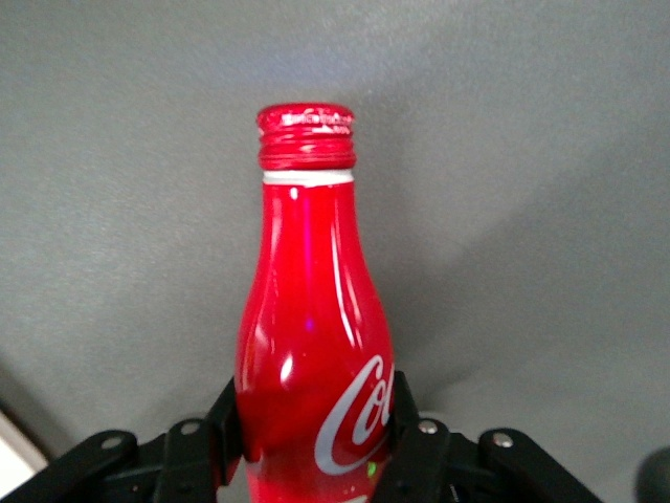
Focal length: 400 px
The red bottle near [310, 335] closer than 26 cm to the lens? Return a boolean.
True
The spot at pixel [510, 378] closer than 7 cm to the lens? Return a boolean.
False
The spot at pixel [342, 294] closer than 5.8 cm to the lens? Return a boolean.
False
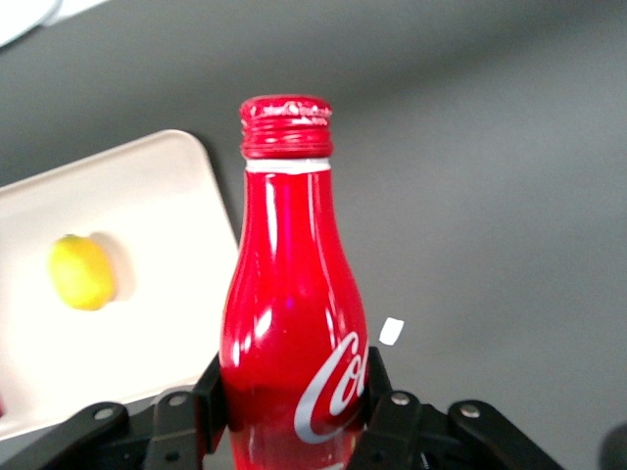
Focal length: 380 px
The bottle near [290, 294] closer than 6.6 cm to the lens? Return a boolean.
False
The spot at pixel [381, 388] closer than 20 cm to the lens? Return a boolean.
True
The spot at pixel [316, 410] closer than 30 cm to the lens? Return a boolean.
True
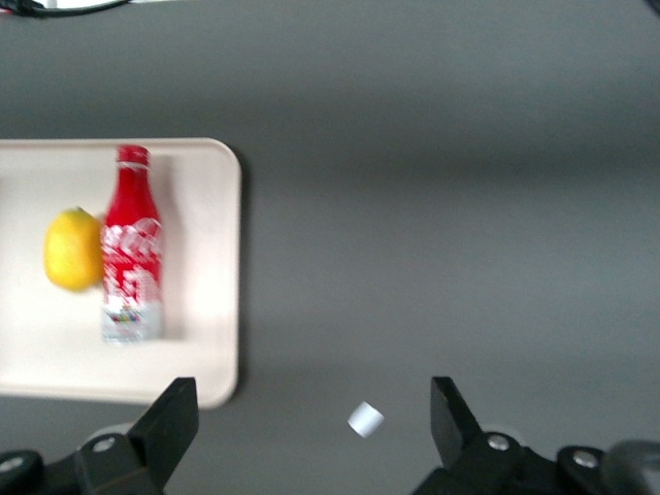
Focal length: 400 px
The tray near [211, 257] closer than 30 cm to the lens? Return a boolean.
False
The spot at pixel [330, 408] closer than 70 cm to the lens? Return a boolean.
True
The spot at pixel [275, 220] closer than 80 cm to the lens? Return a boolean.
True
